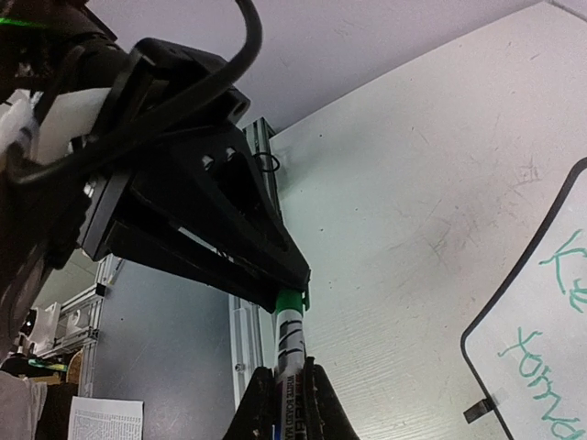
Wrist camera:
Question: Which is nearer in depth, the spot at <81, 343> or the white barrel seen at <291, 339>?
Answer: Pretty sure it's the white barrel seen at <291, 339>.

Question: Please determine how far apart the white barrel seen at <291, 339> and the spot at <523, 256> are. I need it in metres. A rough figure will do.
Answer: The distance is about 0.17 metres.

Question: depth from camera for the spot at <436, 118>
I need it in metres. A rough figure will do.
Answer: Approximately 0.43 metres.

